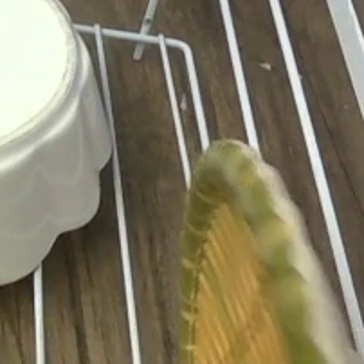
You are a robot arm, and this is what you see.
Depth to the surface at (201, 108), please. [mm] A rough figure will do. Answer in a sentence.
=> I'd estimate 343 mm.
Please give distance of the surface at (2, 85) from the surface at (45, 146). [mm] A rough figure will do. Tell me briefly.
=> Close to 23 mm.
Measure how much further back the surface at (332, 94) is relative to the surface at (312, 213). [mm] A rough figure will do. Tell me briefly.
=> Around 56 mm, I think.
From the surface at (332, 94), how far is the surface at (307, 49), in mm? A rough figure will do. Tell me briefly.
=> Just about 33 mm.
